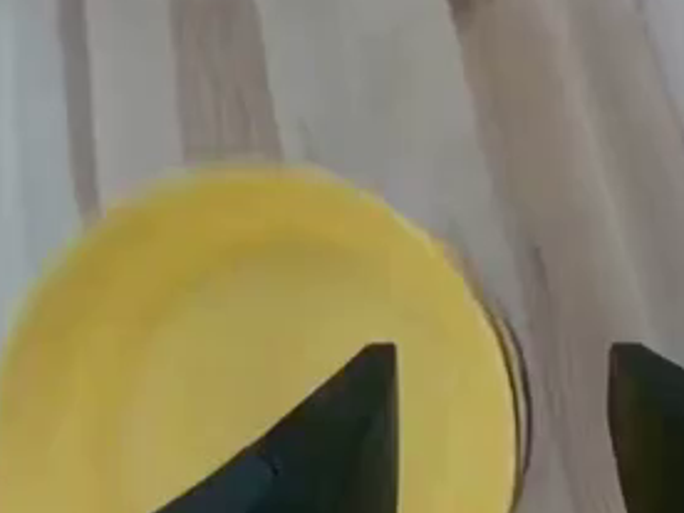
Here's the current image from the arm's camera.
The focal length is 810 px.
### In three-dimensional space, how far apart are point <573, 73> and point <182, 18>?
approx. 7.5 in

### Tell me if point <182, 18> is nearer to the camera than 8 in.
nope

### Let me check the distance from point <672, 283> to point <598, 127>.
approx. 2.7 in

### How much more remote from the camera is point <385, 33> than point <672, 283>?
approx. 2.7 in

### Give me the range from the camera to point <360, 159>.
approx. 13.6 in

### So how far is point <385, 33> from point <360, 159>?
approx. 2.4 in

### Is point <573, 73> out past 9 in from the camera?
yep

### what depth is point <598, 127> at
approx. 12.3 in

